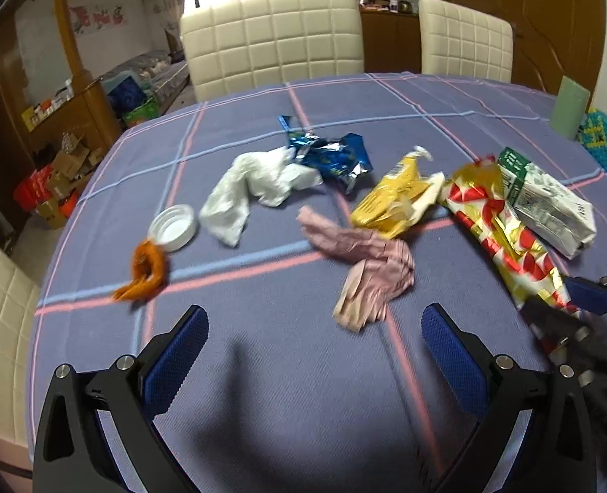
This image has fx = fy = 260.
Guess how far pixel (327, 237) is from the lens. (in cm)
I'd estimate 14.7cm.
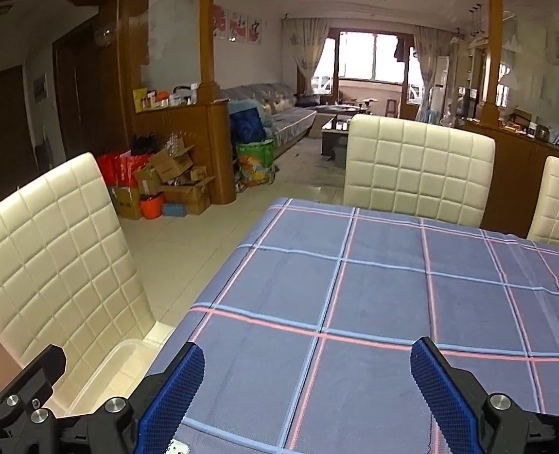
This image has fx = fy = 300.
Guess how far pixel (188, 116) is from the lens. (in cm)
I'd estimate 220.0cm.
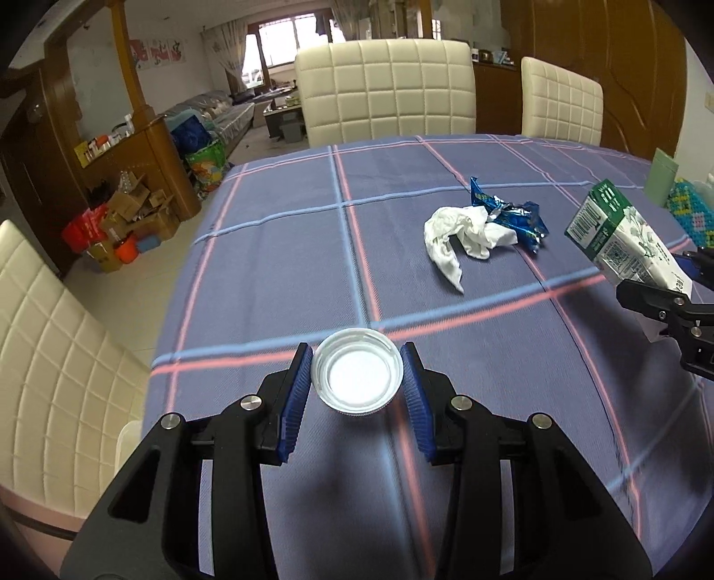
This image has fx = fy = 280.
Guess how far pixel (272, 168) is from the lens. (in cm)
I'd estimate 38.8cm.
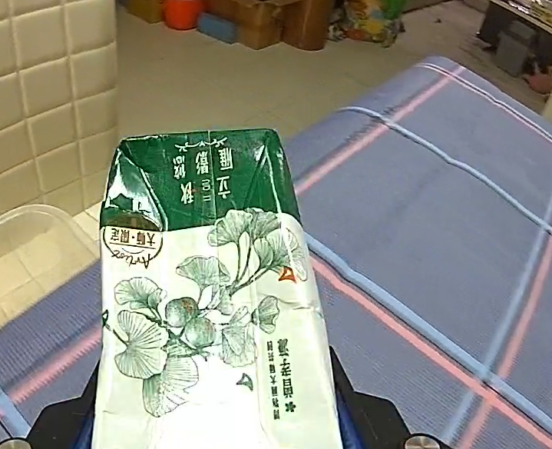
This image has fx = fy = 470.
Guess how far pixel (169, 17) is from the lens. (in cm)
I'd estimate 214.5cm.
